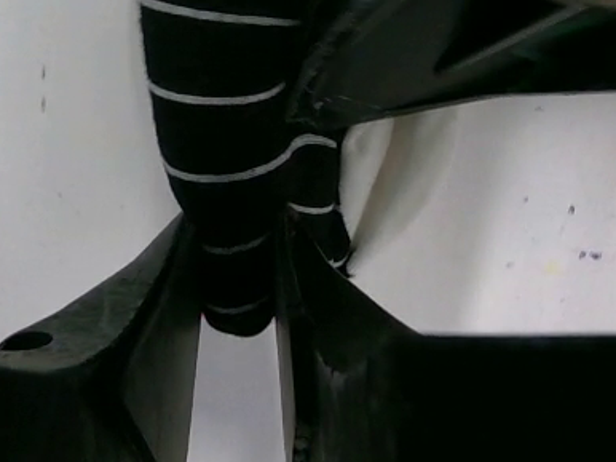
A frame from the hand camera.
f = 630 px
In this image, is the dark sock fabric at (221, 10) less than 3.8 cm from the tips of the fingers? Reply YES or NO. NO
